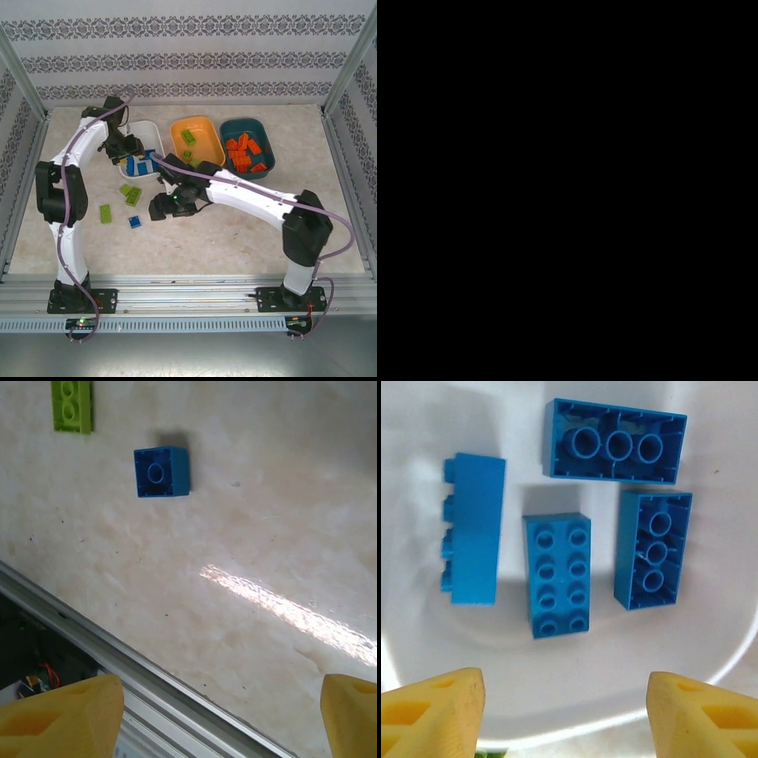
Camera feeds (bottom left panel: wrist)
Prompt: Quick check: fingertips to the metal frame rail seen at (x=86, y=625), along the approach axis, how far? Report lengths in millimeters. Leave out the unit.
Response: 194

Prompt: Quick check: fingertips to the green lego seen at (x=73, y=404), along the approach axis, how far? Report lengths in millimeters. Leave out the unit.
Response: 201

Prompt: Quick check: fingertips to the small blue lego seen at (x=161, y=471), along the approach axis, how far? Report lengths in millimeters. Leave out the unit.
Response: 153

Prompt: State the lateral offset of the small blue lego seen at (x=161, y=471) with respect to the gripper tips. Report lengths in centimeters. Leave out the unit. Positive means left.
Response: +4.0

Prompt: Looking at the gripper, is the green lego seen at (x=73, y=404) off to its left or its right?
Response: left

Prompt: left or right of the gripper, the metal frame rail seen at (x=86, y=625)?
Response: left

